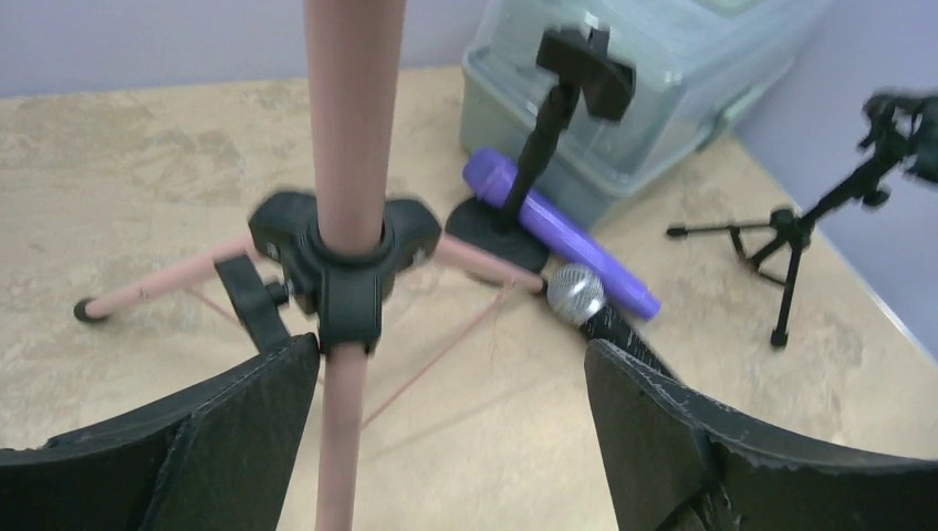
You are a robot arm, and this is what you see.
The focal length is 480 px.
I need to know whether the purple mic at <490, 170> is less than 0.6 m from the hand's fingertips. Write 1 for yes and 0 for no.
1
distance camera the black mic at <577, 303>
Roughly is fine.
0.43 m
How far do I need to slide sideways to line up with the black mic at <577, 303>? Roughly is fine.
right 0.10 m
